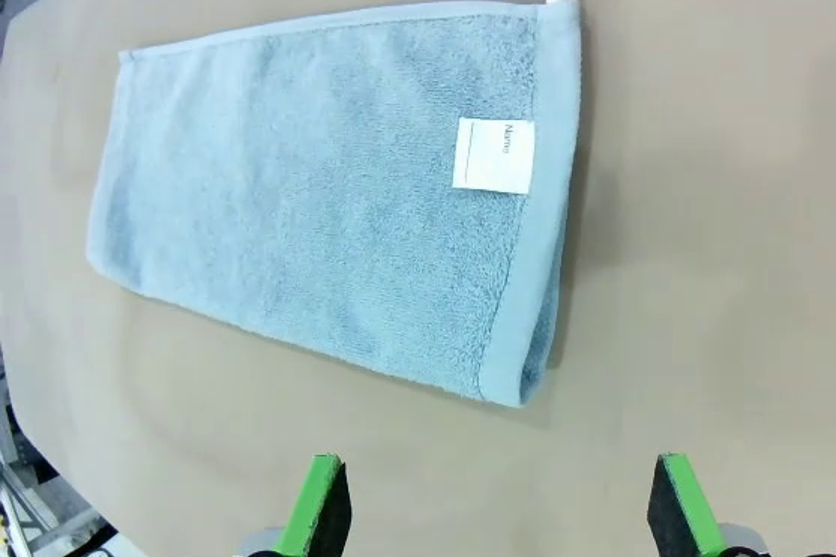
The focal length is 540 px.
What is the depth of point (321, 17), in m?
0.250
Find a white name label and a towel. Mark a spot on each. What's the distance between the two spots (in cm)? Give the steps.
White name label: at (496, 149), depth ~ 22.8 cm
Towel: at (338, 183), depth ~ 26.4 cm
Offset across the image ~ 7.9 cm
Depth offset = 26.4 - 22.8 = 3.6 cm
Distance = sqrt(offset across the image**2 + depth offset**2) = sqrt(7.9**2 + 3.6**2) = 8.7 cm
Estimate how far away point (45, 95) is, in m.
0.391
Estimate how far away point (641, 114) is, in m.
0.204
